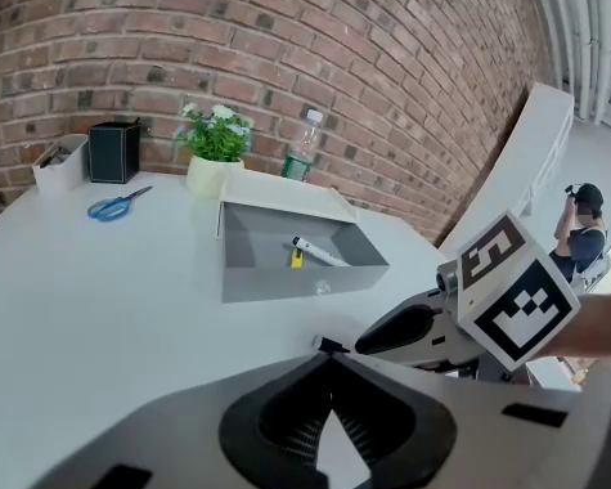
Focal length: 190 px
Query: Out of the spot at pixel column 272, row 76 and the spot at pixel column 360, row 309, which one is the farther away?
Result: the spot at pixel column 272, row 76
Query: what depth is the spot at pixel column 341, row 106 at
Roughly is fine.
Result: about 49 cm
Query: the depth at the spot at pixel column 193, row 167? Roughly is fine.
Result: about 37 cm
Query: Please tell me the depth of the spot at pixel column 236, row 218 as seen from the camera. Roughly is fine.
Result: about 29 cm
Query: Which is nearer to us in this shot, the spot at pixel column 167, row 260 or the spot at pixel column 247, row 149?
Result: the spot at pixel column 167, row 260
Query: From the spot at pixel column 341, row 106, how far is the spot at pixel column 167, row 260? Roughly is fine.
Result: about 56 cm
